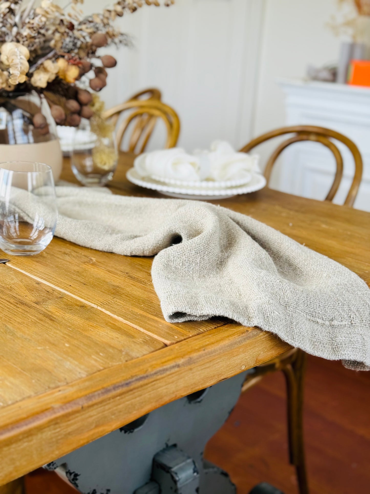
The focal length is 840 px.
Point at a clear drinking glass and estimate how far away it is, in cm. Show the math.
Position in the image: (94, 156)
Opposite edges: (87, 121), (96, 185)
Apparent size = √((96 - 87)² + (185 - 121)²) = 65 px
Physical size ≈ 13.1 cm
Distance = focal length × physical size / apparent size = 840 × 13.1 / 65 = 169.3 cm
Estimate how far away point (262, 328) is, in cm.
116.4
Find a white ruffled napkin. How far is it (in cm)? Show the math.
Position in the image: (198, 163)
Opposite edges: (134, 164), (257, 163)
Apparent size = √((257 - 134)² + (164 - 163)²) = 123 px
Physical size ≈ 25.1 cm
Distance = focal length × physical size / apparent size = 840 × 25.1 / 123 = 171.4 cm
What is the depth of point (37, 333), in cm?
113.0
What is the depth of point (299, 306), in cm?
120.3
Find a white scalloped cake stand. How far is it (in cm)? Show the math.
Position in the image: (195, 190)
Opposite edges: (127, 179), (262, 188)
Apparent size = √((262 - 127)² + (188 - 179)²) = 135 px
Physical size ≈ 27.1 cm
Distance = focal length × physical size / apparent size = 840 × 27.1 / 135 = 168.6 cm
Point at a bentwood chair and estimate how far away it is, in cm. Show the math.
Position in the image: (143, 122)
Opposite edges: (104, 117), (179, 123)
Apparent size = √((179 - 104)² + (123 - 117)²) = 75 px
Physical size ≈ 22.6 cm
Distance = focal length × physical size / apparent size = 840 × 22.6 / 75 = 253.1 cm
